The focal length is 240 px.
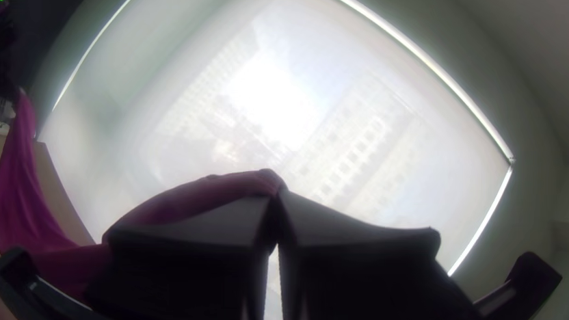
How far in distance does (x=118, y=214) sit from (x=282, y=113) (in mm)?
754

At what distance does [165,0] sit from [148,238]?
1155mm

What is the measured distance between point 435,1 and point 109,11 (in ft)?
5.290

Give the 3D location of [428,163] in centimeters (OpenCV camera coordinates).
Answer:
(48.5, 2.3, 68.7)

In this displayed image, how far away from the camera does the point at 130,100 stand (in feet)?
2.505

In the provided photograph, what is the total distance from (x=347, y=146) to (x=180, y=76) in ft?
2.069

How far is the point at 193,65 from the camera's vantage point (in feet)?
2.460

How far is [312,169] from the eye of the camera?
0.711 metres

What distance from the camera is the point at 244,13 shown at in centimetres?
74.5

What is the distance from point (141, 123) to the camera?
0.757m

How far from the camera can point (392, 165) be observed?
69.6 cm

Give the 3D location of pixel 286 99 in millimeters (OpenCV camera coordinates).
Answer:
(6, -190, 723)

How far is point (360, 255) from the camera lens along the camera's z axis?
3.9cm

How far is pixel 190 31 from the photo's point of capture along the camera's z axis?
2.486 ft

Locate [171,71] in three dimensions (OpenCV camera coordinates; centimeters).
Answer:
(-42.2, -32.1, 75.6)

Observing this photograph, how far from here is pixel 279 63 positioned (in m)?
0.728

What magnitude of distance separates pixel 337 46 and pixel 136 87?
780 millimetres

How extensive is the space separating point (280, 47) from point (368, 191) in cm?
55.6
